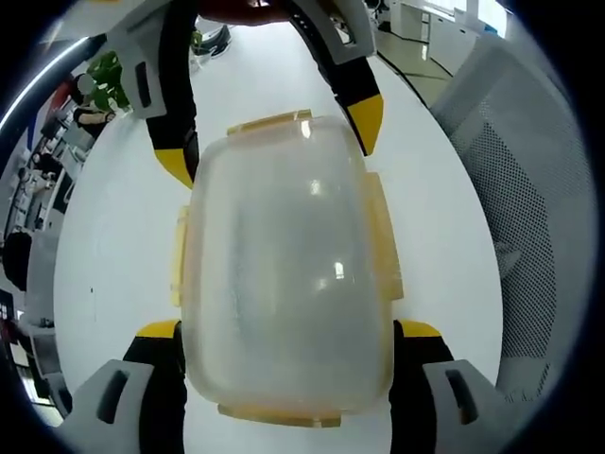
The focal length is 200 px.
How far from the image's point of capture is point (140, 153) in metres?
0.30

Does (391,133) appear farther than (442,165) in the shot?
Yes

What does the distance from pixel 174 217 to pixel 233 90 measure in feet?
0.82

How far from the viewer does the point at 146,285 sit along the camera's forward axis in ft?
0.62

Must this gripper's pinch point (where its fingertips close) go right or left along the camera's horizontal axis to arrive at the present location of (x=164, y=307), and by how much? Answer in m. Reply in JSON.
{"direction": "left", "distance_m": 0.146}

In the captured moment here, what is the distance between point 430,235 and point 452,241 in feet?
0.08

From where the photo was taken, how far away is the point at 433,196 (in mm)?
154

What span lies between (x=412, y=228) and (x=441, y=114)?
0.18 metres

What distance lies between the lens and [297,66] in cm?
27.4

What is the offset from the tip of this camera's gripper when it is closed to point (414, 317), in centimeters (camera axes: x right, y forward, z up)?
(9.4, 0.3, -1.9)

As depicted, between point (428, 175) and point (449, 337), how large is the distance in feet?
0.49

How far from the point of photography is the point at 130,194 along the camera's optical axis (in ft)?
0.85

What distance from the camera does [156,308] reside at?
175mm

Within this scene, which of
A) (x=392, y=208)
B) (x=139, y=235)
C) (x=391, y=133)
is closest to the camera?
(x=392, y=208)

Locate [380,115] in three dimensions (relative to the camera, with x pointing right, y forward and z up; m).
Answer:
(0.045, 0.091, 0.062)

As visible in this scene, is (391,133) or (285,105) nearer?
(391,133)

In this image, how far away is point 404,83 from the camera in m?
0.21

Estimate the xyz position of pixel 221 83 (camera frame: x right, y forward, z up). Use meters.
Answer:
(-0.157, 0.311, 0.300)

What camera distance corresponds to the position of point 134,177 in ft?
0.90

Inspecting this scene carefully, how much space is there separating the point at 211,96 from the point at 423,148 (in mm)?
367

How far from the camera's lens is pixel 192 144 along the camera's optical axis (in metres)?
0.10

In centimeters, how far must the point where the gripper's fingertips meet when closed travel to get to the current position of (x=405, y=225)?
11.1

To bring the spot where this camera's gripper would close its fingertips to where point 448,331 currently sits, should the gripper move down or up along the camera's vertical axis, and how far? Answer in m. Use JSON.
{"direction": "down", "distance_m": 0.034}

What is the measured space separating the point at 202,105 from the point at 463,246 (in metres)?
0.44

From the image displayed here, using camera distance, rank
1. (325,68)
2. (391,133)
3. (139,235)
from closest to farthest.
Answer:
(325,68), (391,133), (139,235)

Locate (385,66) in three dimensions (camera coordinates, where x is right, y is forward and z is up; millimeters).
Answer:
(151, 236, 282)
